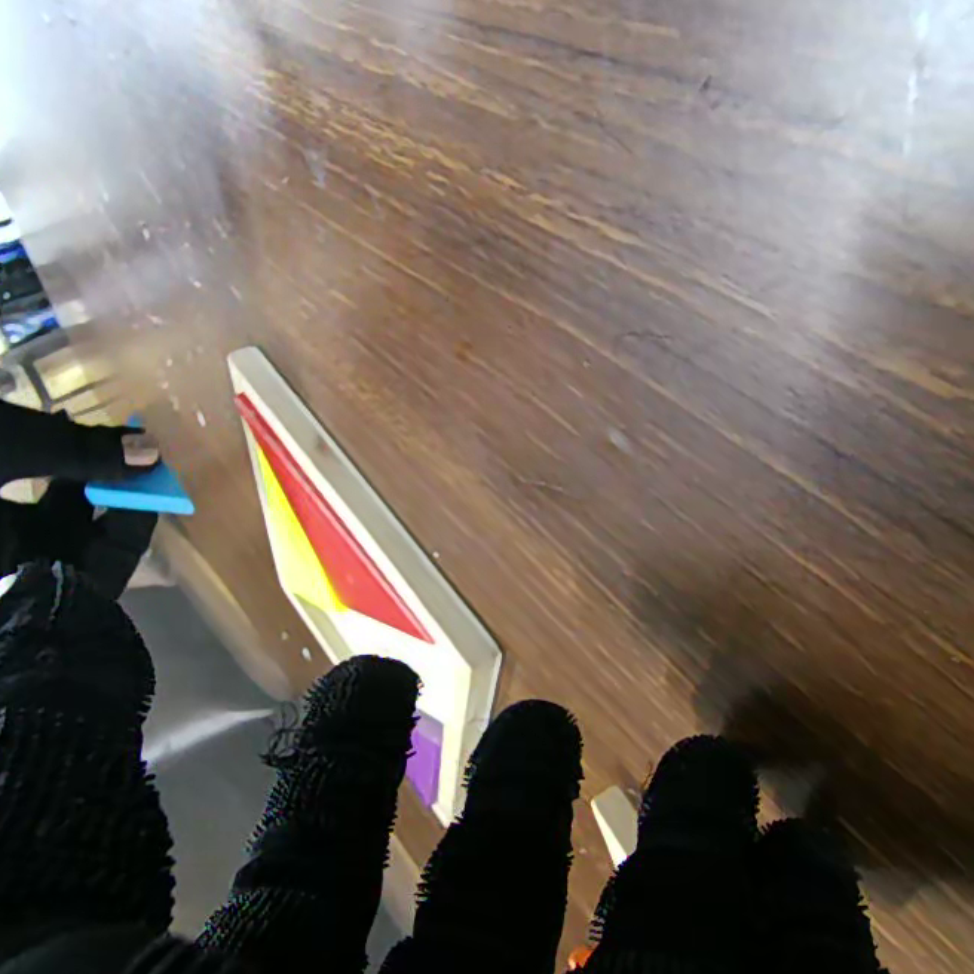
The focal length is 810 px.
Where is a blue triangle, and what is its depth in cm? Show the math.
Position in the image: (138, 492)
Opposite edges: (93, 482), (183, 490)
Span in the image = √((183 - 93)² + (490 - 482)²) = 90 px
Real span ≈ 3.5 cm
Depth = focal length × real span / span in the image = 810 × 3.5 / 90 = 31.5 cm
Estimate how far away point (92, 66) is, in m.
0.34
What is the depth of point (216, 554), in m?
0.71
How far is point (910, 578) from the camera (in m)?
0.11
